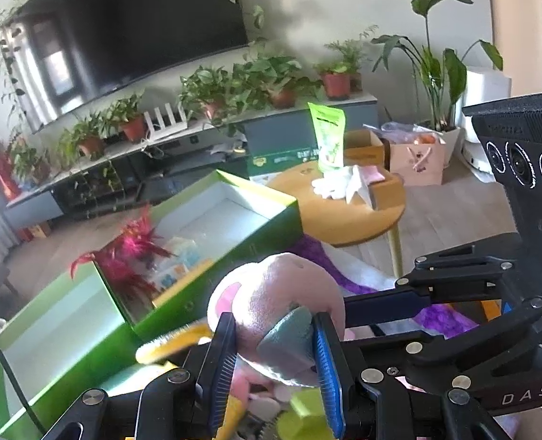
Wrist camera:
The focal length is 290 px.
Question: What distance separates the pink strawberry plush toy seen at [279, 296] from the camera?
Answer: 11.5 centimetres

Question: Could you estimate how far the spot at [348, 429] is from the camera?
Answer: 6.2 centimetres

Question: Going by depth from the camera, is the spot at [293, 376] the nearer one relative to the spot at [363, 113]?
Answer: yes

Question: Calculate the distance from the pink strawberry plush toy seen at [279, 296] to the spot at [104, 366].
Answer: 29.7 centimetres

